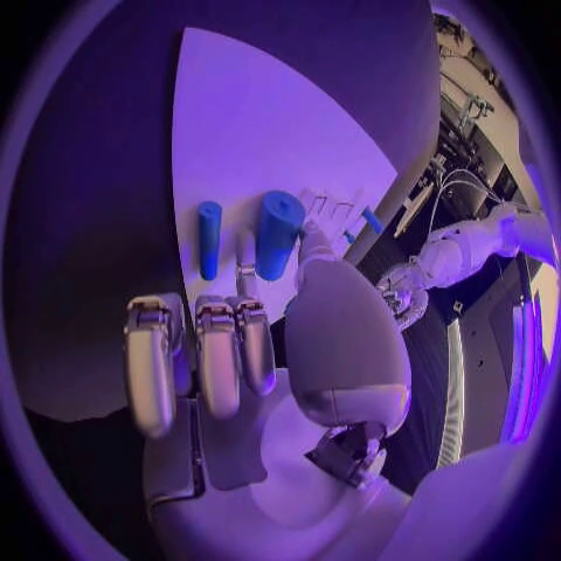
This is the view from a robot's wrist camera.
- Which of these is closer to the viewer: the thick blue cylinder at pixel column 278, row 234 or the thinner blue peg at pixel column 209, row 240?
- the thinner blue peg
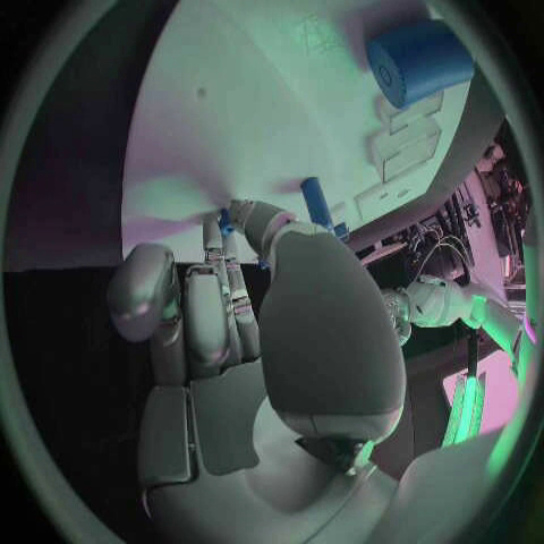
- Which of these is closer to the viewer: the single peg at pixel column 317, row 204 or pixel column 177, row 244?
- the single peg at pixel column 317, row 204
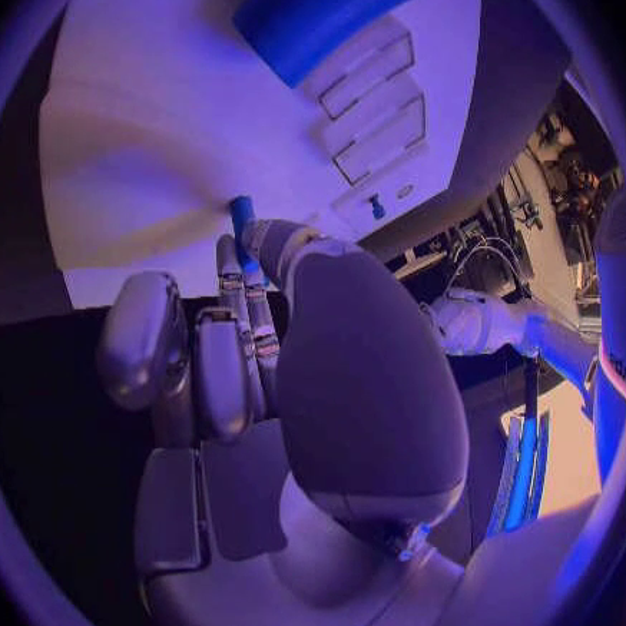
- Which of these is closer to the viewer: pixel column 351, row 211 or pixel column 281, row 181?
- pixel column 281, row 181
